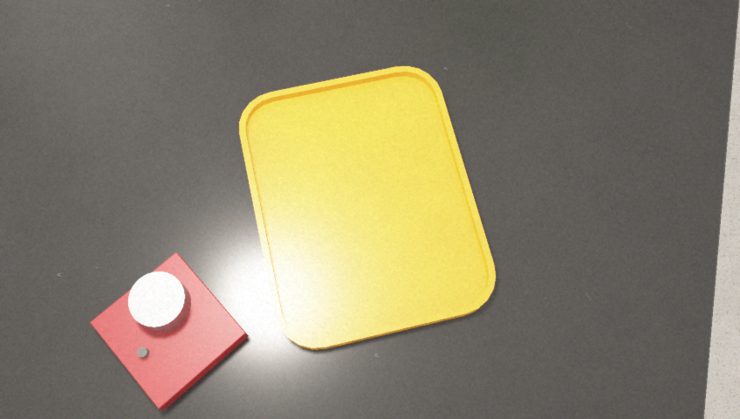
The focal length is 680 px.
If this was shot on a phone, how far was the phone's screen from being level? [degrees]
19°
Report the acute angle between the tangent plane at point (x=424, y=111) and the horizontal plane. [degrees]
0°
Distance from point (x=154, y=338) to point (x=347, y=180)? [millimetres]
198 mm
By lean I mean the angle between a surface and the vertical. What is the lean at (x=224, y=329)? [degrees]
90°
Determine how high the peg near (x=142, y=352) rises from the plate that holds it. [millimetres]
7 mm
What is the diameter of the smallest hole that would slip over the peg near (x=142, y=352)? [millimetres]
7 mm
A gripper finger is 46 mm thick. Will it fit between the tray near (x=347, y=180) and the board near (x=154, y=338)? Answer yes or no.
no
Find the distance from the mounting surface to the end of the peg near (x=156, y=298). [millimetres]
22 mm
